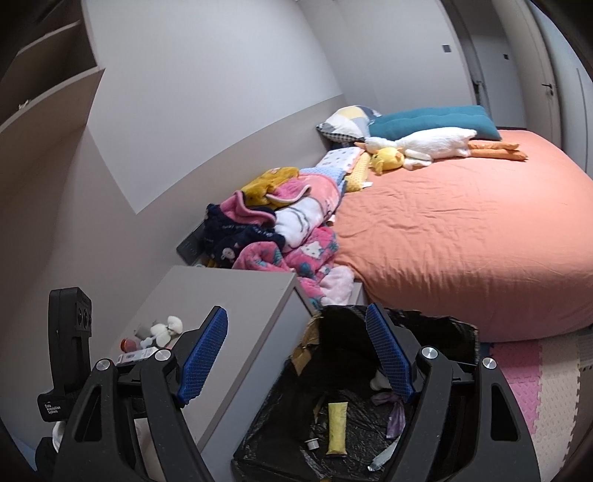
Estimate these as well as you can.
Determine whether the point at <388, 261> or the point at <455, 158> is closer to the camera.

the point at <388, 261>

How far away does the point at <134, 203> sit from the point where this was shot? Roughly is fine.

566 millimeters

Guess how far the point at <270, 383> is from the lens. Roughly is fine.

348 millimeters

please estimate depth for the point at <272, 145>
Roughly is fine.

1137 millimeters

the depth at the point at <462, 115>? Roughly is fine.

1110 millimeters

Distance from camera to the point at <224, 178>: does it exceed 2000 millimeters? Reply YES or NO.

NO

